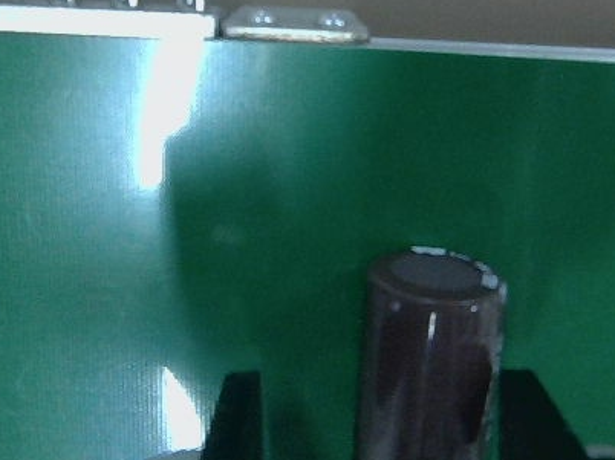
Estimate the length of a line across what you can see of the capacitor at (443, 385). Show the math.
True span ~ 2.9 cm
Edges: (359, 377), (494, 390)
Apparent span = sqrt((494 - 359)**2 + (390 - 377)**2) = 136 px
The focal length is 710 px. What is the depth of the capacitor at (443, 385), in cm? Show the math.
Depth = focal length * true span / apparent span = 710 * 2.9 / 136 = 15.1 cm
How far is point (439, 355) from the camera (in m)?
0.143
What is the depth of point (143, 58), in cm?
15.4
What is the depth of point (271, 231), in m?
0.165
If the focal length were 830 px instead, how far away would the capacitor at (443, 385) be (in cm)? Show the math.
Depth = focal length * true span / apparent span = 830 * 2.9 / 136 = 17.7 cm
